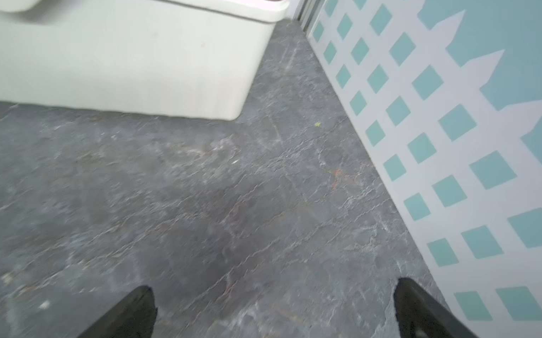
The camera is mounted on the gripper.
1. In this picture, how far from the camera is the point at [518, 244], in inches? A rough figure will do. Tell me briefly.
Relative to the camera, the point at [518, 244] sits at a depth of 10 inches.
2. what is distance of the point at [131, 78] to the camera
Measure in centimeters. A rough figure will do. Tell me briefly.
The camera sees the point at [131, 78] at a depth of 20 centimeters.
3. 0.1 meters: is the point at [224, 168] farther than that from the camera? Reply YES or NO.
YES
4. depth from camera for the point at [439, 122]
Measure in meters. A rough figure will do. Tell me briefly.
In camera coordinates, the point at [439, 122] has a depth of 0.30 meters.
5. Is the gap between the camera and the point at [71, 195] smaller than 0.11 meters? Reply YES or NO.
NO
